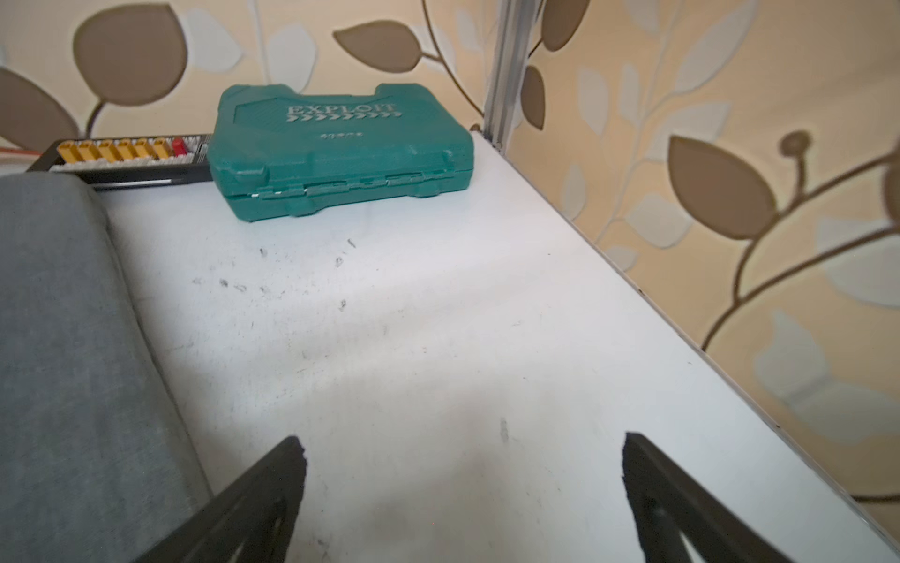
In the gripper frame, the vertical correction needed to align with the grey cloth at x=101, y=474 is 5.0 centimeters down.
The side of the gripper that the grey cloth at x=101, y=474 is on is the left.
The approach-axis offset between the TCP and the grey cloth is 2.7 centimeters.
